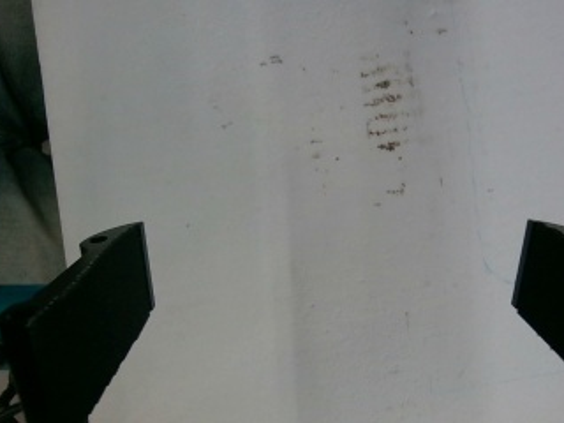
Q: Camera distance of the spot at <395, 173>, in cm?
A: Approx. 28.2cm
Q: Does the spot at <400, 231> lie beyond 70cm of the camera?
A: Nope
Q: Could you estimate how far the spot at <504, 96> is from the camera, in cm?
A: Approx. 28.5cm
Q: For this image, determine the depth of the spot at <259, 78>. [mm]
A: Approx. 275mm
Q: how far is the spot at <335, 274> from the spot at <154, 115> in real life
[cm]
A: Approx. 17.3cm
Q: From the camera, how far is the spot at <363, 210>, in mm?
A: Approx. 281mm
